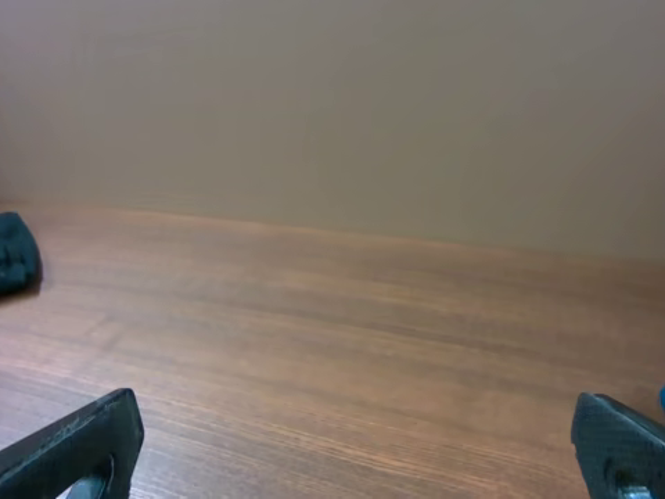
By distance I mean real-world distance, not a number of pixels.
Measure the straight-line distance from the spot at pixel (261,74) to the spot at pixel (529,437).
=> about 21.3in
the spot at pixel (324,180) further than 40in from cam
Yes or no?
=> no
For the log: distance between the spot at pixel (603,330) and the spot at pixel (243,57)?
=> about 21.8in
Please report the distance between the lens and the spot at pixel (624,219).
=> about 21.0in
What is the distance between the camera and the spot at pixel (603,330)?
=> about 16.6in
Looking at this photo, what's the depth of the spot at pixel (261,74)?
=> about 24.5in
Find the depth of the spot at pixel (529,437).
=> about 12.4in
